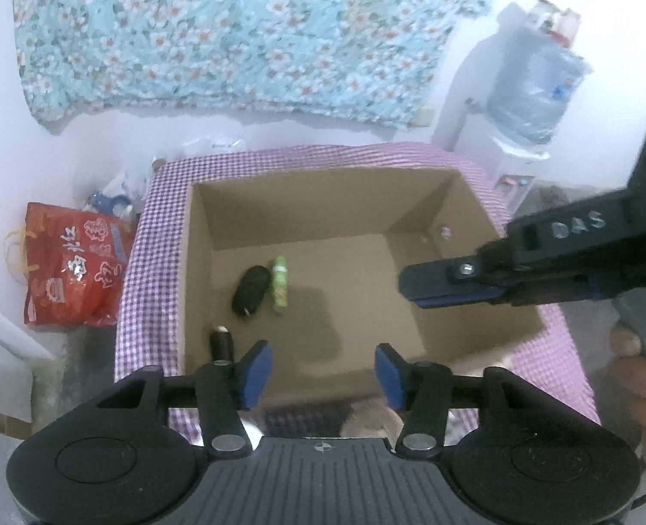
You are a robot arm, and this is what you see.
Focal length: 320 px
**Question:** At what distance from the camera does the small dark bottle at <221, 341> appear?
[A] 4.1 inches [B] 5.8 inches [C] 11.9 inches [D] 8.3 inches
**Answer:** [C] 11.9 inches

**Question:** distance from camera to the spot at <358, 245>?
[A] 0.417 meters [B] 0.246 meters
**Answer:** [A] 0.417 meters

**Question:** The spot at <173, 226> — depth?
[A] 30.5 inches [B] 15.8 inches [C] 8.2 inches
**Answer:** [B] 15.8 inches

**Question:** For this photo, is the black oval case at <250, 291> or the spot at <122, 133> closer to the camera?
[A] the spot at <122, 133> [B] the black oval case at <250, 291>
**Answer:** [B] the black oval case at <250, 291>

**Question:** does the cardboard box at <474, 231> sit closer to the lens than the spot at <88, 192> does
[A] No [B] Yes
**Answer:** [B] Yes

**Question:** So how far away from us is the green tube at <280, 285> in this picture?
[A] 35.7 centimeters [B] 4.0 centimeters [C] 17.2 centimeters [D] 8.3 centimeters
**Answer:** [A] 35.7 centimeters

